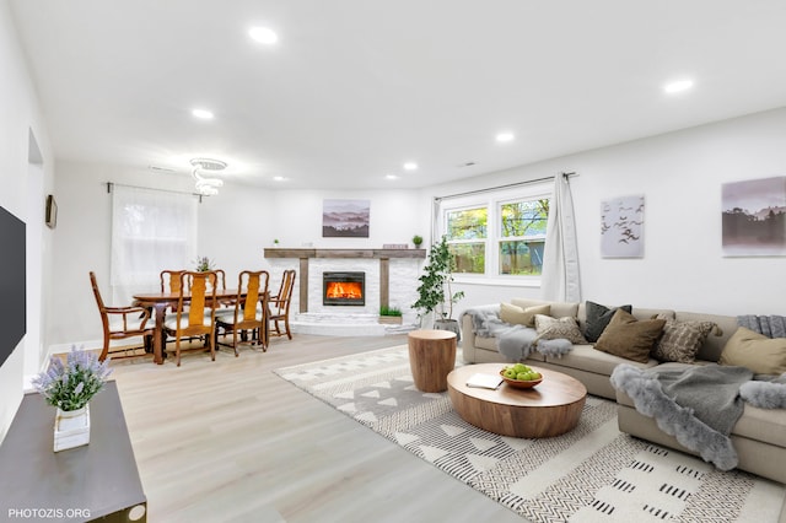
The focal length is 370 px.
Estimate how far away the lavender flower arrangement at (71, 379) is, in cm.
153.4
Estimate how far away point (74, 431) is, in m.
1.441
